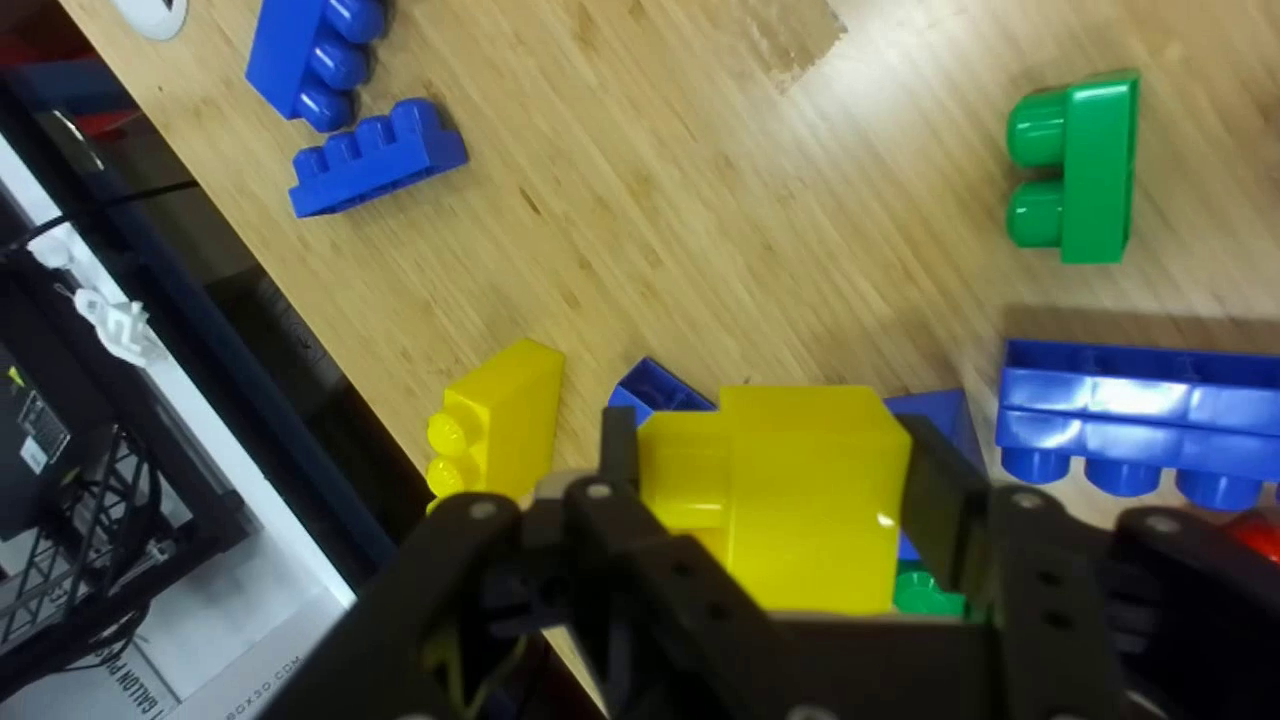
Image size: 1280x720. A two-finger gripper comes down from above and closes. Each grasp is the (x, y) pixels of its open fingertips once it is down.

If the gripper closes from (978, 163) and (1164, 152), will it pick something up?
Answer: Yes

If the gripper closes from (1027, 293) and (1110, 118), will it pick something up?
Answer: No

